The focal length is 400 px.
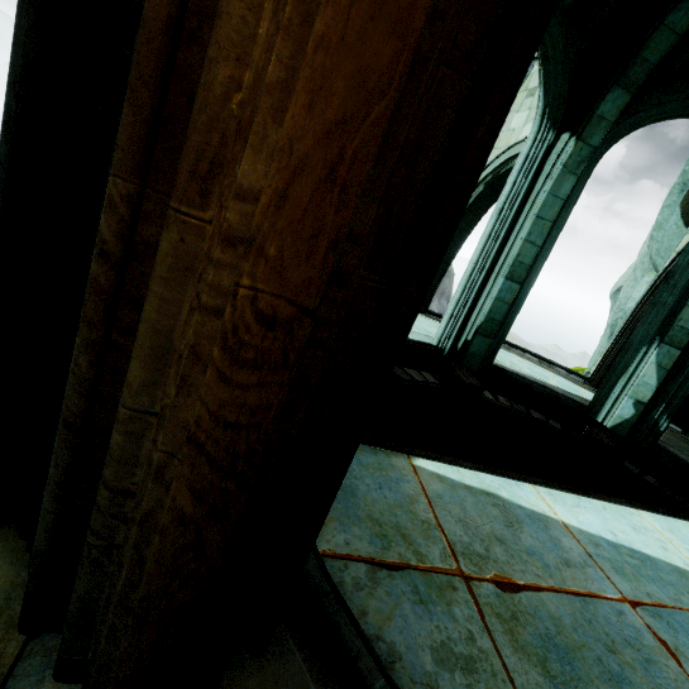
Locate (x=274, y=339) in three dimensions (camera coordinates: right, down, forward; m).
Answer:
(-0.16, -0.02, 0.96)

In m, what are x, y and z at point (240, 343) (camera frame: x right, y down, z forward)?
(-0.24, -0.01, 0.95)

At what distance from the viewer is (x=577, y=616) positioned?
10.0ft

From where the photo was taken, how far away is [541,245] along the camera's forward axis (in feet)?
25.2

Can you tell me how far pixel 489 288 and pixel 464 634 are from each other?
638 centimetres

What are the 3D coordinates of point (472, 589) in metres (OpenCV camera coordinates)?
(0.90, 1.72, 2.92)

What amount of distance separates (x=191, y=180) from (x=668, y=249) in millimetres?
12533

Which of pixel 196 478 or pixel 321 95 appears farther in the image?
pixel 196 478

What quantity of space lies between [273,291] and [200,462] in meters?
0.49

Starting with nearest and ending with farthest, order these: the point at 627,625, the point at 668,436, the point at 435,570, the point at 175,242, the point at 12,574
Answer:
the point at 175,242, the point at 12,574, the point at 435,570, the point at 627,625, the point at 668,436

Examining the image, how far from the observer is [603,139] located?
7.00 m

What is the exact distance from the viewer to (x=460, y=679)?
7.54 feet

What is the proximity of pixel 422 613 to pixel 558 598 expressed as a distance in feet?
4.28

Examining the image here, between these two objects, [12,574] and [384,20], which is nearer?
[384,20]

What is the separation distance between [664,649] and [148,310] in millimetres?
4241

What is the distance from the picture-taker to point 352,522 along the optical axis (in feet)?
10.1

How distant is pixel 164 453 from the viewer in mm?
1141

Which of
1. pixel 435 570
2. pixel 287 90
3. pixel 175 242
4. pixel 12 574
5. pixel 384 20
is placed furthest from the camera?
pixel 435 570

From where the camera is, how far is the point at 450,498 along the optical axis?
3837 mm

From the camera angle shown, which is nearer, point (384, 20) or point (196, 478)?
point (384, 20)

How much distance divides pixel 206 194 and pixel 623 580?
4612mm

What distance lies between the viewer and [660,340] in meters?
7.54

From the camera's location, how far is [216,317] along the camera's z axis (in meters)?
1.01
